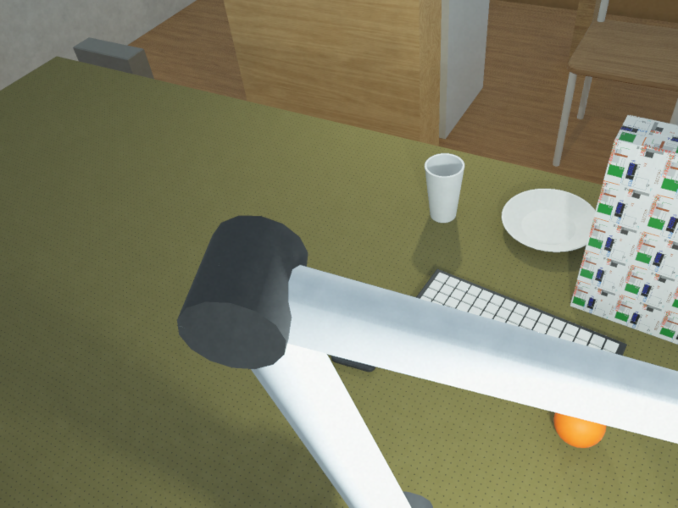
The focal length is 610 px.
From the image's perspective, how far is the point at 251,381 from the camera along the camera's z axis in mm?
893

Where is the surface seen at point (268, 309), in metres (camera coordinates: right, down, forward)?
(-0.035, 0.027, 0.299)

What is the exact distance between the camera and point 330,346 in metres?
0.326

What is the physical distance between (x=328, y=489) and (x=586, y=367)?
0.501 m

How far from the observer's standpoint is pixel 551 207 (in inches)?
42.53

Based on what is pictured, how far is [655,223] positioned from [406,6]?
5.243 ft

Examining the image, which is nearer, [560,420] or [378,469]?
[378,469]

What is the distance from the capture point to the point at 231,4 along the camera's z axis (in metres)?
2.508

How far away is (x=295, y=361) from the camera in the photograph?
347 mm

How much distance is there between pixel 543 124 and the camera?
2.786m

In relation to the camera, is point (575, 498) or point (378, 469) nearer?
point (378, 469)

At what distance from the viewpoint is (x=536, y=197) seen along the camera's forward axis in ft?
3.570

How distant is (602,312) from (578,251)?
13.9cm

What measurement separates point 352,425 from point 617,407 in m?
0.165

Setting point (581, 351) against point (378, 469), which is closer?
point (581, 351)

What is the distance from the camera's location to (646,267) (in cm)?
80.8

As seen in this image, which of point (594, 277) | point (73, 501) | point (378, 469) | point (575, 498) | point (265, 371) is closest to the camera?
point (265, 371)

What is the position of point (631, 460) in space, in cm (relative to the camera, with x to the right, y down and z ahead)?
(36.4, 25.7, 75.5)

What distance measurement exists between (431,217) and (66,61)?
3.957ft

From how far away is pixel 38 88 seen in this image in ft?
5.261

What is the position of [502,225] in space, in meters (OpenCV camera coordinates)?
(0.287, -0.050, 1.069)

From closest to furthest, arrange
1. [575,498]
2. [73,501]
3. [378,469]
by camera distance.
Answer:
[378,469] < [575,498] < [73,501]

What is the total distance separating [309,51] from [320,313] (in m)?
2.313
